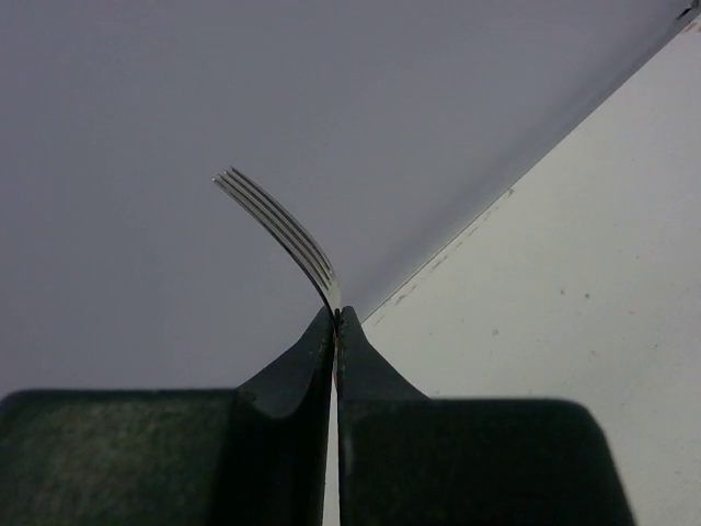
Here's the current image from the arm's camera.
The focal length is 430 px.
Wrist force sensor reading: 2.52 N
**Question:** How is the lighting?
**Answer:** Dim and greyish.

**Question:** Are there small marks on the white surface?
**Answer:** Yes, there are a few small dark marks on it.

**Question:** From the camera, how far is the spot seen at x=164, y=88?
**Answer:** about 0.416 m

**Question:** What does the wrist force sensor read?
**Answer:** 2.52 N

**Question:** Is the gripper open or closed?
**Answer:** The gripper is closed, with its fingertips pinched together.

